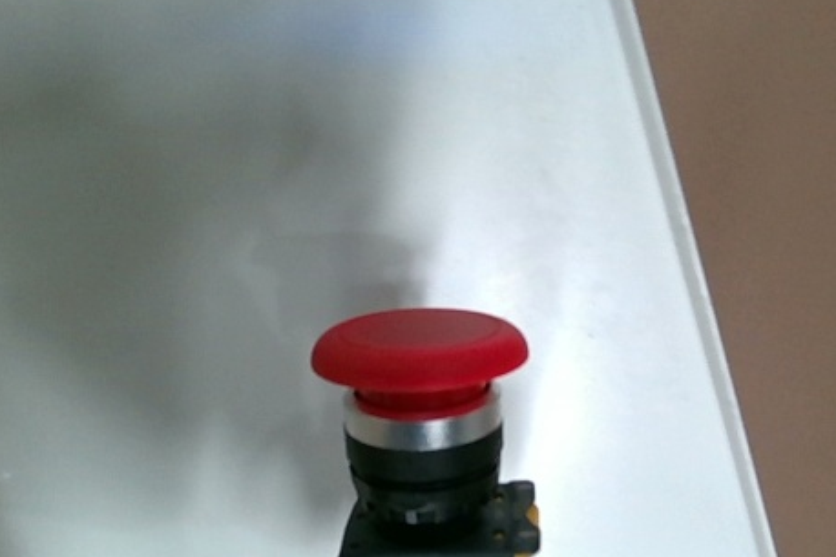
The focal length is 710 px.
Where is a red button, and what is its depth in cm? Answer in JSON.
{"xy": [418, 364], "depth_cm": 12.8}
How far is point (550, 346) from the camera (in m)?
0.216
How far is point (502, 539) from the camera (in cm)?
13.2
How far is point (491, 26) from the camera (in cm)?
19.7
